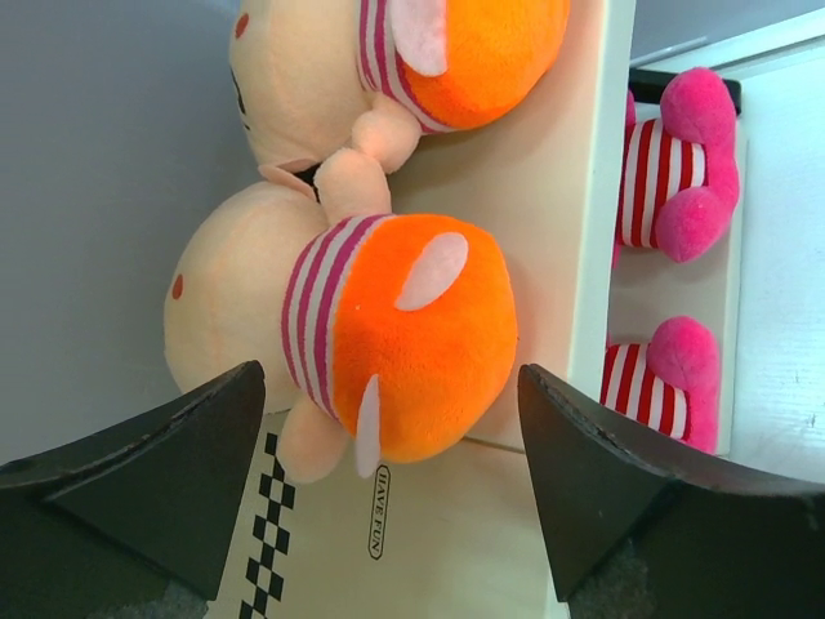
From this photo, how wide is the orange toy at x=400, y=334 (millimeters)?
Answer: approx. 79 mm
